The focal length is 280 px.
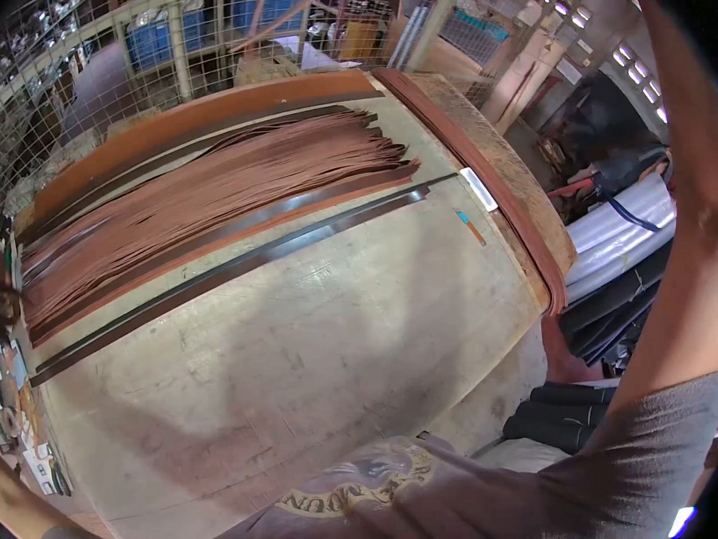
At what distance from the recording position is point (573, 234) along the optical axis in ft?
5.563

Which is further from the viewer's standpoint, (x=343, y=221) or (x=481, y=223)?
(x=481, y=223)

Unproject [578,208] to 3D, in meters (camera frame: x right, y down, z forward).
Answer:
(1.967, -0.556, 1.836)

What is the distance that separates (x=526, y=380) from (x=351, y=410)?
171.0 centimetres

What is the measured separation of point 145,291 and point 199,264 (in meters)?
0.154

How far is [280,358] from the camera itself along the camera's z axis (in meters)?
0.547

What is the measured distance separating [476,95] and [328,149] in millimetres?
1863

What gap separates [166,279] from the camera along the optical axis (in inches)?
20.33

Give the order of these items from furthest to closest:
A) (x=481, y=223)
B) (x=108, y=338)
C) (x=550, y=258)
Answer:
(x=550, y=258)
(x=481, y=223)
(x=108, y=338)

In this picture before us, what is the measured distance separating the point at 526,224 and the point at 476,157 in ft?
1.103

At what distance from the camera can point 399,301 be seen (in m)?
0.655

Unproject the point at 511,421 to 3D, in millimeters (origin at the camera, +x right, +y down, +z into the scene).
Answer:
(1153, 1091, 1583)

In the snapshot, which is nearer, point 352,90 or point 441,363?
point 441,363

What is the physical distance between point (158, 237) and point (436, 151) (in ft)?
3.014

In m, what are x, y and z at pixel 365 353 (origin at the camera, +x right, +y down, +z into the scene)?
(0.017, 0.186, 0.597)

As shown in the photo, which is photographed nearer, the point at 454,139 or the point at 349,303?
the point at 349,303

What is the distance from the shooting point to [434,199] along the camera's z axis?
32.19 inches

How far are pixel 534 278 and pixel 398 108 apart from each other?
2.662 ft

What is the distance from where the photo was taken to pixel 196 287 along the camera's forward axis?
1.776ft

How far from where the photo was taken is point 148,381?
1.388ft

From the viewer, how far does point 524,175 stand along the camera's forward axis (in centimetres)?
109.9

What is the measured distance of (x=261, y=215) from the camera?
632mm

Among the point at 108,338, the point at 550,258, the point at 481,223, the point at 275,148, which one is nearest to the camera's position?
the point at 108,338
